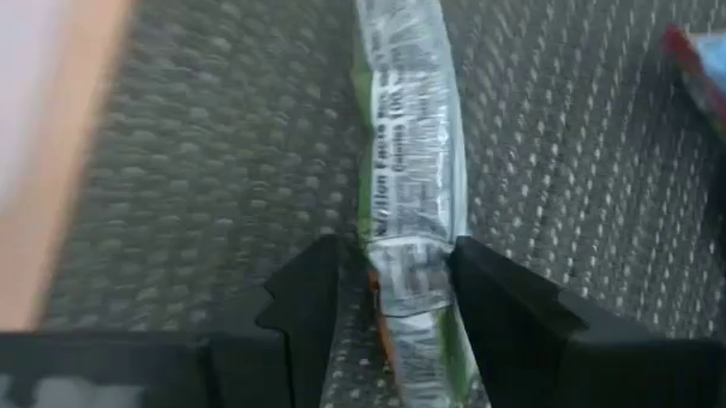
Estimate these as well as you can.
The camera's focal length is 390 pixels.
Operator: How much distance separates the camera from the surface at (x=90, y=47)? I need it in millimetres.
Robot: 101 millimetres
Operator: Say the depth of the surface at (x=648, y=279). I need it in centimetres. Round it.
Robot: 13 centimetres
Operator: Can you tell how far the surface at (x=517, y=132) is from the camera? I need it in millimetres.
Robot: 121 millimetres
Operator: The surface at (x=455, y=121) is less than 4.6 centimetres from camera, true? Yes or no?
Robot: no
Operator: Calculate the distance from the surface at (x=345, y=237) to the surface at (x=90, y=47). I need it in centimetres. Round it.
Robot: 9 centimetres
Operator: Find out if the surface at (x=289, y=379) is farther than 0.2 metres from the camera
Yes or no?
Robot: no
